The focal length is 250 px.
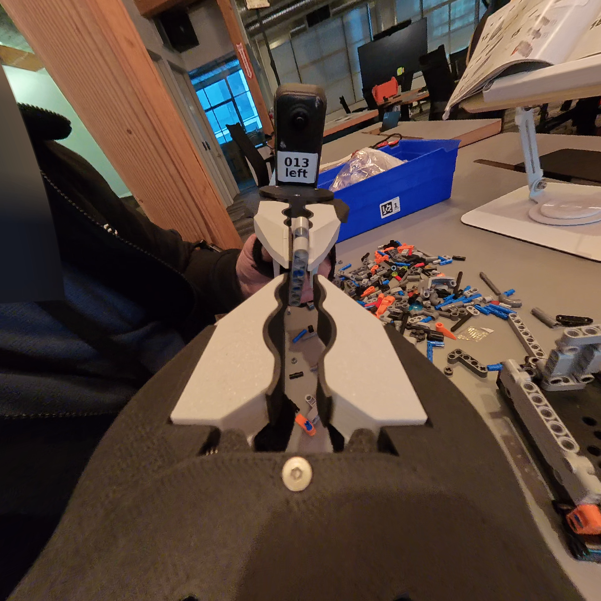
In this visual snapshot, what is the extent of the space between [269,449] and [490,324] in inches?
9.80

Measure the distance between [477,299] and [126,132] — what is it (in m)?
0.823

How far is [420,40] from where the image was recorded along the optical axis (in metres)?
4.502

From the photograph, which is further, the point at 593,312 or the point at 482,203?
the point at 482,203

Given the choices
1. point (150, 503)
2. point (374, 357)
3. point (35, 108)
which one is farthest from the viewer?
point (35, 108)

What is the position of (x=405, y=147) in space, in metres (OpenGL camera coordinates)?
(0.253, 0.368, -0.607)

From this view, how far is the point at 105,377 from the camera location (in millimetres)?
239

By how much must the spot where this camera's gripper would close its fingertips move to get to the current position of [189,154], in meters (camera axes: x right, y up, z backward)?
(-0.321, 0.410, -0.579)

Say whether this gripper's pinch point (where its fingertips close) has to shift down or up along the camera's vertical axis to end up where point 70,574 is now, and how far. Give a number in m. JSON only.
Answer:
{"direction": "down", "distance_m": 0.056}

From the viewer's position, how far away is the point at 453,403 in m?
0.067

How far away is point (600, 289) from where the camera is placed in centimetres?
25.0

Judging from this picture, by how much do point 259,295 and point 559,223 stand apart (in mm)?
437

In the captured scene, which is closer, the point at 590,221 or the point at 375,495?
the point at 375,495

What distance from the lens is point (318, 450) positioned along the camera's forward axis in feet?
0.715

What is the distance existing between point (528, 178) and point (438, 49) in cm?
237.6

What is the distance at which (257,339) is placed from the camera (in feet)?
0.286

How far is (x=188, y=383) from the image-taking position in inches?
2.82

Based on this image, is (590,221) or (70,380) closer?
(70,380)

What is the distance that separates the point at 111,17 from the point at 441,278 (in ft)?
2.785

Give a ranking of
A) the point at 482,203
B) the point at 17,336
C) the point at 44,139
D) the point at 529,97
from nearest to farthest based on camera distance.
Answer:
the point at 17,336 < the point at 44,139 < the point at 529,97 < the point at 482,203

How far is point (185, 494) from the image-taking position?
0.153ft

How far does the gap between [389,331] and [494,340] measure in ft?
0.725

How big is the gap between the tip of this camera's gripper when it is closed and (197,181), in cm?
72.5

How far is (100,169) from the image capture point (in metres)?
2.447

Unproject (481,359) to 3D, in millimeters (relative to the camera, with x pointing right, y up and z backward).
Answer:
(168, -55, -234)

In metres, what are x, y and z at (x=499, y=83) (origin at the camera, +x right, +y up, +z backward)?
(0.248, 0.271, -0.314)

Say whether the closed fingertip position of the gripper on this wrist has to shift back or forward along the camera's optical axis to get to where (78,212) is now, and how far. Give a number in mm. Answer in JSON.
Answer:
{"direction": "forward", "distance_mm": 83}
